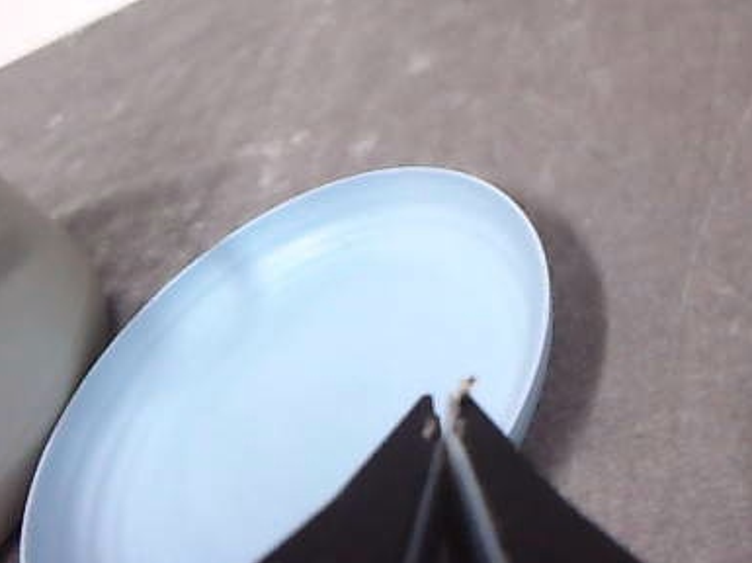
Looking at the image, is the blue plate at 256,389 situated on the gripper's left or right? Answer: left
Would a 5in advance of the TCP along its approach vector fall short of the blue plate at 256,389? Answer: yes
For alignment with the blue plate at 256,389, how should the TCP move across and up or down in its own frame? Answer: 2.8in left, 3.8in down
